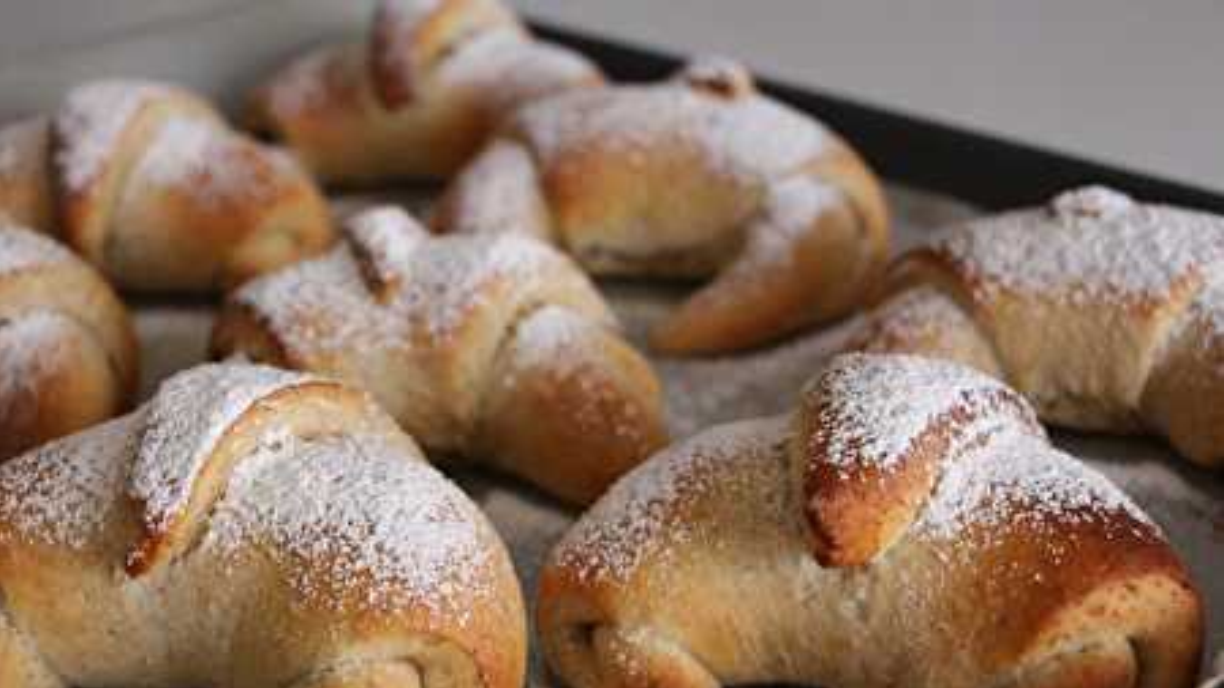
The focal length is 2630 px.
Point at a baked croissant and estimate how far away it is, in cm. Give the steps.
Location: (877, 572)
Edge pixels: (550, 556), (1198, 599)
Apparent span = √((1198 − 550)² + (599 − 556)²) = 649 px
Physical span ≈ 11.5 cm
Depth = focal length × physical span / apparent span = 2630 × 11.5 / 649 = 46.6 cm
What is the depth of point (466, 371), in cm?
55.4
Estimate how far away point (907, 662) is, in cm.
46.5
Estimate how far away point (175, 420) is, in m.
0.485
